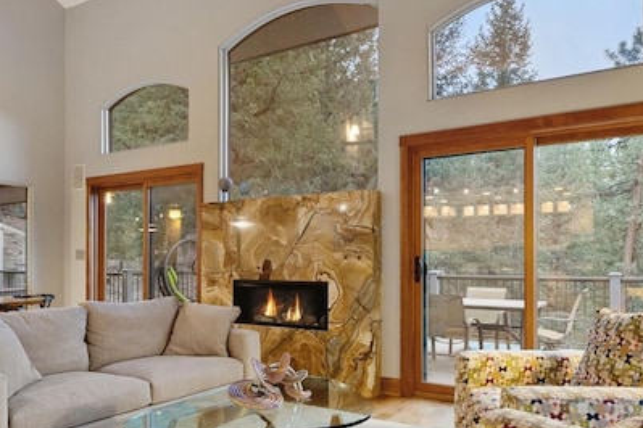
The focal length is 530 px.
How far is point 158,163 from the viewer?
6480 mm

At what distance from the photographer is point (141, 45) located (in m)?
6.83

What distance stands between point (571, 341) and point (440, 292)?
1101 mm

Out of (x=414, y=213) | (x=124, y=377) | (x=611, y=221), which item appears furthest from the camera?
(x=414, y=213)

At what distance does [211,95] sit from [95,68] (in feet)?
7.09

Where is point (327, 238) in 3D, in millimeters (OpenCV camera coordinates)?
(61, 241, 4913)

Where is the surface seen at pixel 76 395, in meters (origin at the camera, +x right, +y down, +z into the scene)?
(-1.31, 0.97, 2.73)

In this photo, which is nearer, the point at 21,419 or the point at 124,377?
the point at 21,419

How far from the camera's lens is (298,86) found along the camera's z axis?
564cm

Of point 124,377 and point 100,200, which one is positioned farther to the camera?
point 100,200

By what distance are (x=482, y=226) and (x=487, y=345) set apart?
3.30ft

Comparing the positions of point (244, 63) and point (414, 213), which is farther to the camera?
point (244, 63)

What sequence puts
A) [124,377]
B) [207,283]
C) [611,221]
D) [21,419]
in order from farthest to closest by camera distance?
[207,283] → [611,221] → [124,377] → [21,419]

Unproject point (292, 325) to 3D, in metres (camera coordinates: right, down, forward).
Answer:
(-0.29, 1.11, 5.13)

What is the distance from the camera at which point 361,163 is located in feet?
16.7

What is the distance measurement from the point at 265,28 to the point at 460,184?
9.33ft

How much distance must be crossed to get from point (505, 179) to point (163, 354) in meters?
3.05

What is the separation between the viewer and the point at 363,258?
469cm

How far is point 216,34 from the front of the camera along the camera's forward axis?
6.17m

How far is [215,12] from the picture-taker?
6.21 m

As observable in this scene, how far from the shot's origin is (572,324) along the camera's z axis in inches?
159

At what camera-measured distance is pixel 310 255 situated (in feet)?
16.4

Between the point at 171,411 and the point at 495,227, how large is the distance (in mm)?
3023
